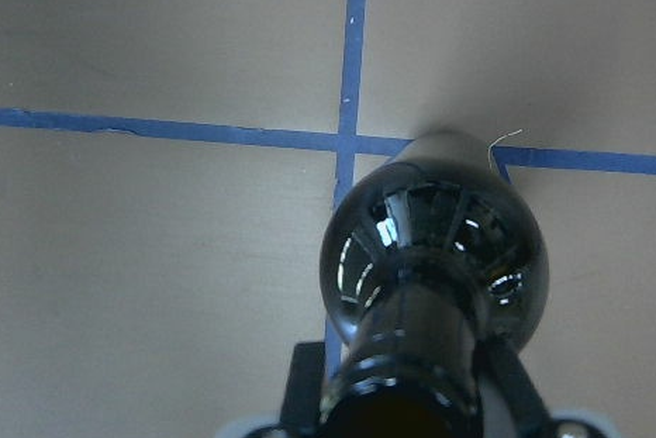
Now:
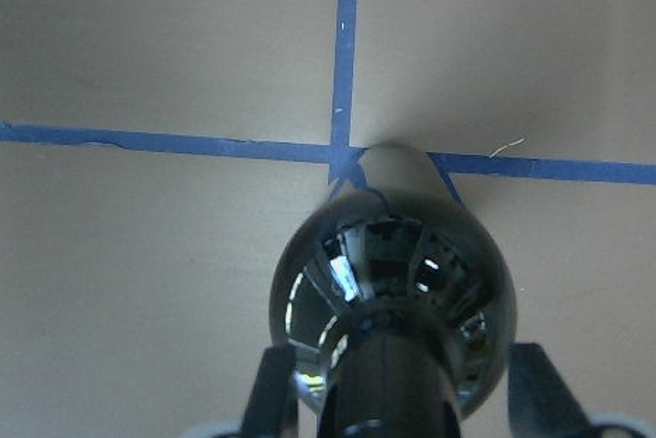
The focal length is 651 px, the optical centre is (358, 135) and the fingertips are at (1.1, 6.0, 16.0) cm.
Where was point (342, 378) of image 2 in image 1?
[372, 320]
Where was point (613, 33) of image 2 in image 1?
[612, 29]
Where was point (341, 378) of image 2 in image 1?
[371, 320]
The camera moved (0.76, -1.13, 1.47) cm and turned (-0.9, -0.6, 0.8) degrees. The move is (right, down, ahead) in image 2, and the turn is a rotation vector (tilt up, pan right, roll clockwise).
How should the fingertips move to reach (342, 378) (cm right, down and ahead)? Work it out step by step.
In image 1: (372, 320)
Lens distortion: small
With the camera's turn undone = (372, 320) rotated by (0.9, 0.6, -0.8) degrees = (381, 309)
Parallax in y = 309 - 378 = -69 px
Pixels from centre = 309 - 135 = 174 px
Depth = (focal length * move down - pixels from centre * move ahead) / parallax = (651 * (-1.13) - 174 * 1.47) / (-69) = (-735.63 - 255.78) / (-69) = -991.41 / (-69) = 14.4 cm
Right of the camera = (x - centre x) * depth / focal length = (342 - 358) * 14.4 / 651 = -0.4 cm
Down from the camera = (y - centre y) * depth / focal length = (378 - 135) * 14.4 / 651 = 5.4 cm
From the fingertips = (right, down, depth) - fingertips = (-0.4, 5.4, 14.4) - (1.1, 6.0, 16.0) = (-1.5, -0.6, -1.6) cm
Between the fingers? yes
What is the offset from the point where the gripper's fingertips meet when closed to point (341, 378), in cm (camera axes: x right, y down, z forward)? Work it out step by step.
In image 1: (371, 320)
Lens distortion: small
With the camera's turn undone = (371, 320) rotated by (0.9, 0.6, -0.8) degrees = (380, 309)
Parallax in y = 309 - 378 = -69 px
Pixels from centre = 309 - 135 = 174 px
Depth = (focal length * move down - pixels from centre * move ahead) / parallax = (651 * (-1.13) - 174 * 1.47) / (-69) = (-735.63 - 255.78) / (-69) = -991.41 / (-69) = 14.4 cm
Right of the camera = (x - centre x) * depth / focal length = (341 - 358) * 14.4 / 651 = -0.4 cm
Down from the camera = (y - centre y) * depth / focal length = (378 - 135) * 14.4 / 651 = 5.4 cm
From the fingertips = (right, down, depth) - fingertips = (-0.4, 5.4, 14.4) - (1.1, 6.0, 16.0) = (-1.5, -0.6, -1.6) cm
Between the fingers? yes
